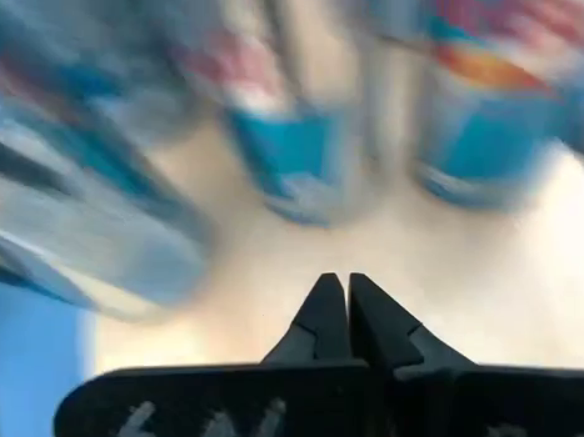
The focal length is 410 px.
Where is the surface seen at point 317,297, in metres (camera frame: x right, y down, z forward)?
(0.005, 0.017, 0.086)

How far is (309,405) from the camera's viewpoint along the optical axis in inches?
1.40

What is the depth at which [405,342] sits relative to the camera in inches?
2.62

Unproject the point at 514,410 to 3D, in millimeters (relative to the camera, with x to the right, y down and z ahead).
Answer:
(20, 17, 35)

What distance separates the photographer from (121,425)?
37 millimetres

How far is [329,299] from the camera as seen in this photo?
8.5cm

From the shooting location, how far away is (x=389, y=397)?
65mm

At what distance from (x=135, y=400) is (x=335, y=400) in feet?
0.058

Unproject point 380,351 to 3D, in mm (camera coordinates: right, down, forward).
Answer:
(15, 23, 68)

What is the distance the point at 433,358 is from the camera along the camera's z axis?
61 millimetres

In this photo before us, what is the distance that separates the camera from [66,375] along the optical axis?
0.637 ft

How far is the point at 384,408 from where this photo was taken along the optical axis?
0.068 metres

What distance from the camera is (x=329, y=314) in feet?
0.255

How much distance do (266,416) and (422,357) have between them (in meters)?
0.034

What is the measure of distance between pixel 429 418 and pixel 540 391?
0.019m

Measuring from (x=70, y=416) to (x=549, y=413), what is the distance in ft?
0.142
